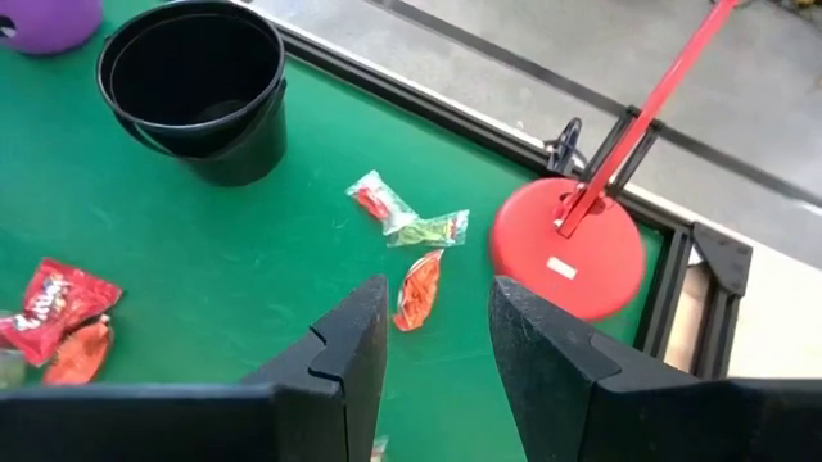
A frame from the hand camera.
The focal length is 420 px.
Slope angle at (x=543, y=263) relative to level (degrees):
5 degrees
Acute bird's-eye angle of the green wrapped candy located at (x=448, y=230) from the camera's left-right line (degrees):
3 degrees
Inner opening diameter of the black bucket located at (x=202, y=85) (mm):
138mm
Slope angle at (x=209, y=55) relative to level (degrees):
83 degrees
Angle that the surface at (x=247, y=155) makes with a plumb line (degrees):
13 degrees
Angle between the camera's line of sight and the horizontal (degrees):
65 degrees
